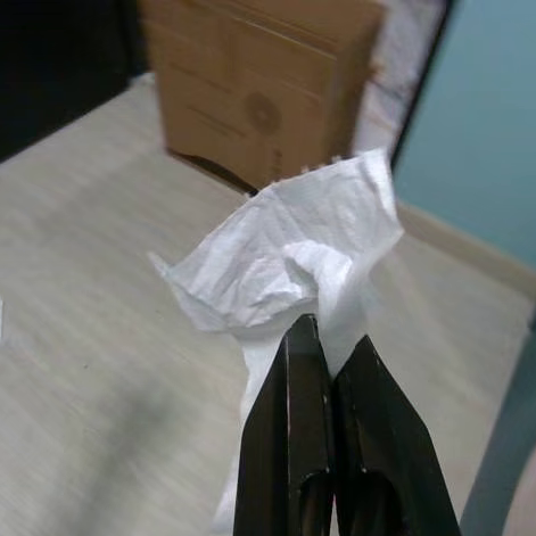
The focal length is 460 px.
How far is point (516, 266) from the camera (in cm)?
94.2
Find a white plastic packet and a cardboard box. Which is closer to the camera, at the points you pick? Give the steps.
White plastic packet: pixel (296, 253), depth ≈ 11.1 cm
Cardboard box: pixel (261, 79), depth ≈ 82.1 cm
Comparison: 11.1 < 82.1
Closer to the camera: white plastic packet
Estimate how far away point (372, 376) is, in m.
0.075
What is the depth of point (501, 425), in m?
0.810
